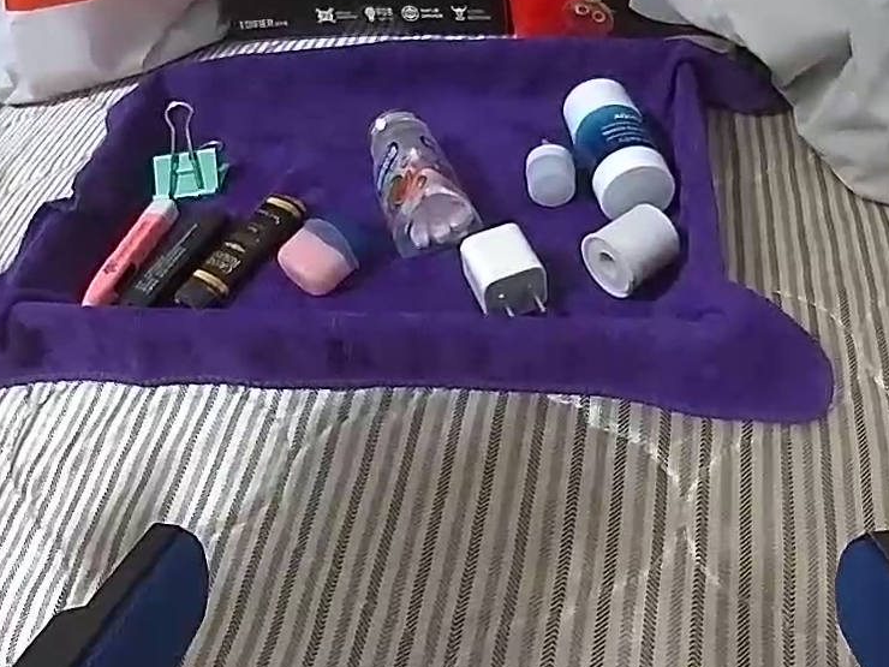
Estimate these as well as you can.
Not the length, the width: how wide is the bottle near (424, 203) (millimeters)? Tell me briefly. Edge to edge, the bottle near (424, 203) spans 36 mm.
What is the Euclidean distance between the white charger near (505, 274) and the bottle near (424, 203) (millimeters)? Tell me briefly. The white charger near (505, 274) and the bottle near (424, 203) sit about 55 mm from each other.
